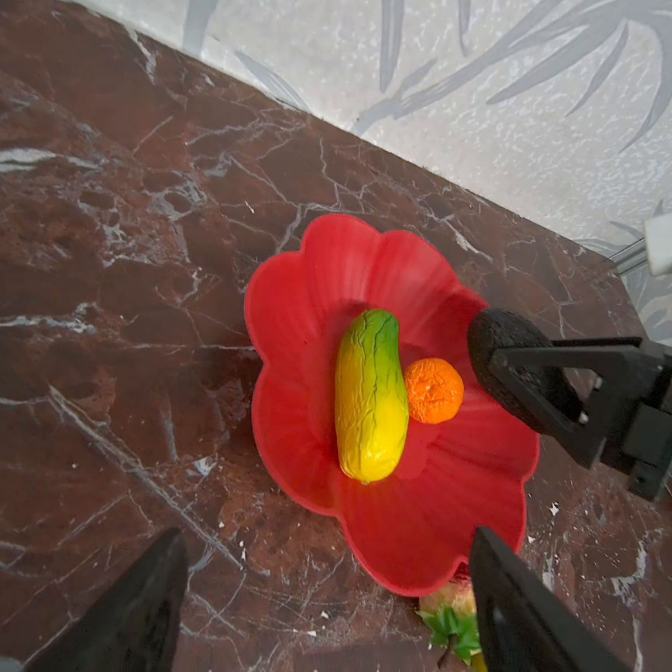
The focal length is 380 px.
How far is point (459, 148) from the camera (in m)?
0.522
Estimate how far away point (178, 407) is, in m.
0.233
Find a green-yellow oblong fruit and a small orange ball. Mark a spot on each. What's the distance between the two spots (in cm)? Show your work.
Green-yellow oblong fruit: pixel (372, 395), depth ≈ 25.0 cm
Small orange ball: pixel (432, 379), depth ≈ 28.1 cm
Offset in the image plane ≈ 4.9 cm
Depth offset = 28.1 - 25.0 = 3.1 cm
Total distance = sqrt(offset in the image plane^2 + depth offset^2) = sqrt(4.9^2 + 3.1^2) = 5.8 cm
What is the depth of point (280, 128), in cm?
39.0
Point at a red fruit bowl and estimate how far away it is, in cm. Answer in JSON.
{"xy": [409, 519], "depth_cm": 25.7}
